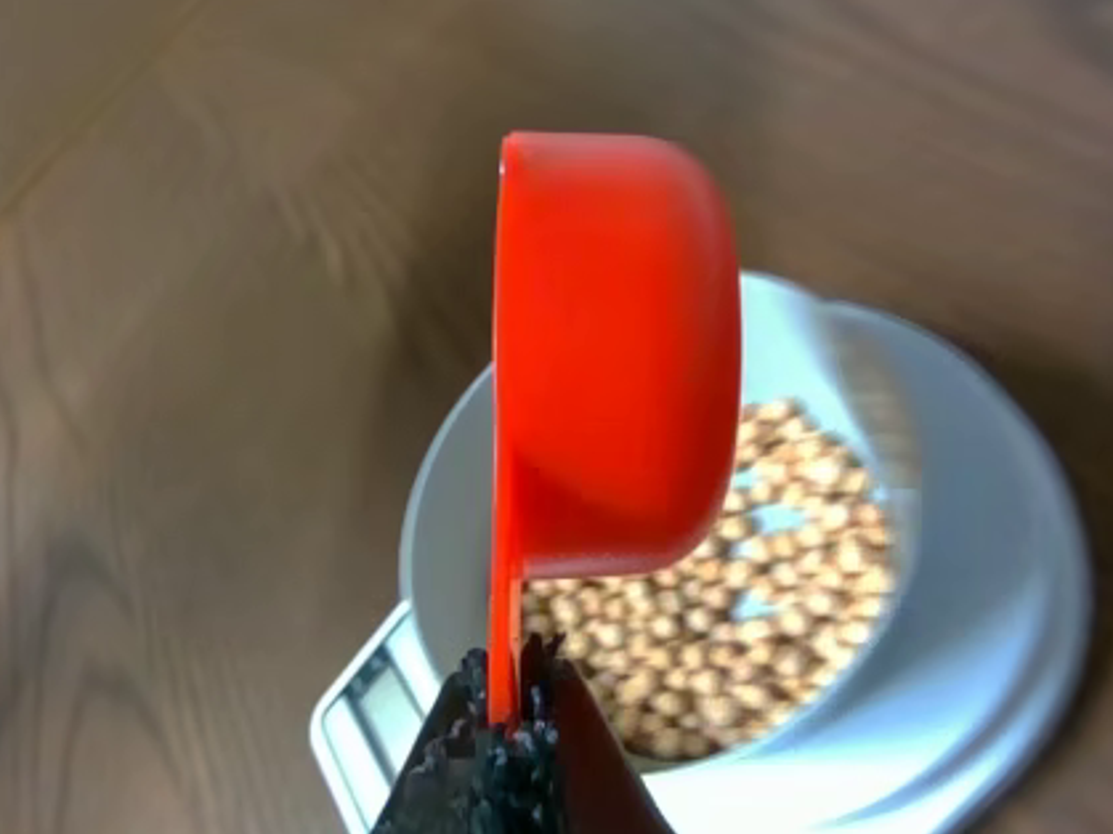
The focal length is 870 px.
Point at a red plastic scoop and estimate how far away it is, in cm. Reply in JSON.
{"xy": [617, 264], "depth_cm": 10.2}
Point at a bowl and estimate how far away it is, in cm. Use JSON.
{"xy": [806, 365], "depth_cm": 19.5}
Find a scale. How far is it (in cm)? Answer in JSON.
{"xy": [811, 822], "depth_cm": 18.5}
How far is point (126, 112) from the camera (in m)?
0.760
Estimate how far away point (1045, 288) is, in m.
0.246
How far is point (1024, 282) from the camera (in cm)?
25.0
